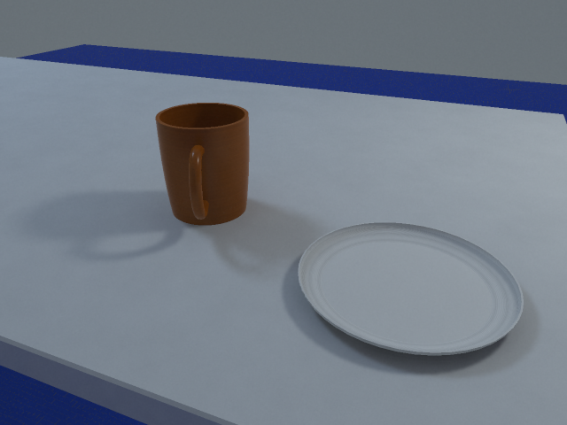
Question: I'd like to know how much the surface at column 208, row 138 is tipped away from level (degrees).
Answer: 90

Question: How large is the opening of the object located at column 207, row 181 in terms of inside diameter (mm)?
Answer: 77

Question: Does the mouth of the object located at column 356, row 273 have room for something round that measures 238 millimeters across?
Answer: no

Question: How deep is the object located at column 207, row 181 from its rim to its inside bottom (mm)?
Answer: 91

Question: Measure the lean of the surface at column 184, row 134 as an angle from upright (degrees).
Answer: 0

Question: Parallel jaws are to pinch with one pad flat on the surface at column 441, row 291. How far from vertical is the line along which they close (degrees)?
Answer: 0

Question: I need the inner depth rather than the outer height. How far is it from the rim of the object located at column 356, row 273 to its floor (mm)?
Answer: 10

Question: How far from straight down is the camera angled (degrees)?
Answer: 62

